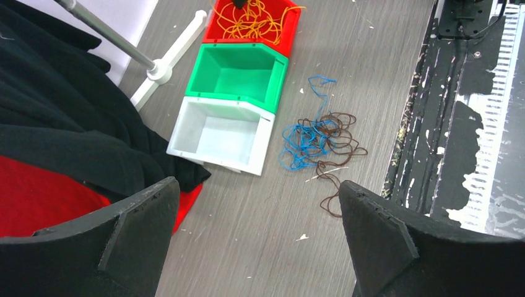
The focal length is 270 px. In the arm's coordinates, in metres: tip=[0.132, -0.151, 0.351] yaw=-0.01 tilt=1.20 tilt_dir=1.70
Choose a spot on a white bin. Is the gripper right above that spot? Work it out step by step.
White bin: pixel (221, 134)
Where the gripper would land: (327, 216)
Gap right in the picture ≈ -0.212 m
Gap up in the picture ≈ 0.174 m
Picture right, in the arm's axes = (cos(yaw), sin(yaw)) = (cos(-0.01), sin(-0.01)) = (1.000, -0.010)
Picture up, in the arm's axes = (-sin(yaw), cos(yaw)) = (0.010, 1.000)
Move = gap right · picture right + gap up · picture up = -0.212 · (1.000, -0.010) + 0.174 · (0.010, 1.000) = (-0.210, 0.176) m
New position = tip + move = (0.132, -0.151) + (-0.210, 0.176) = (-0.078, 0.025) m
Distance to move = √((-0.210)² + 0.176²) = 0.274 m
Lined up (within 0.02 m)? 0.274 ≥ 0.02, so no
